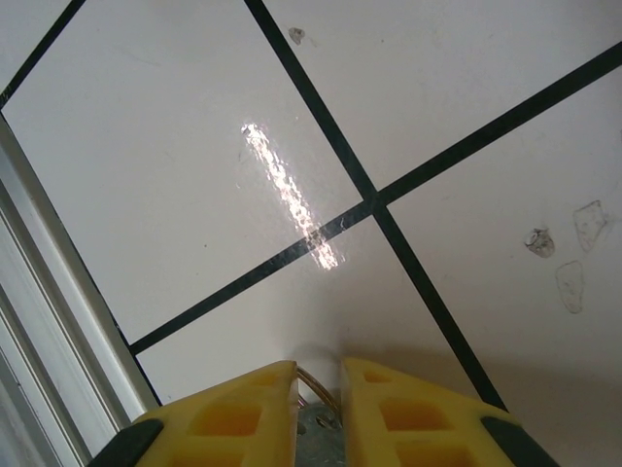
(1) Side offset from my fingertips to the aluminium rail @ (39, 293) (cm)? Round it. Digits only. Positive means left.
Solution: 10
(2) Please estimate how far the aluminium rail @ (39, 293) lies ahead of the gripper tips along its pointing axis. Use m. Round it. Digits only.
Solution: 0.05
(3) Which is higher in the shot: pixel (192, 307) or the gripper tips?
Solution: pixel (192, 307)
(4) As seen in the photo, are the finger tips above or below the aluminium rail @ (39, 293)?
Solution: below
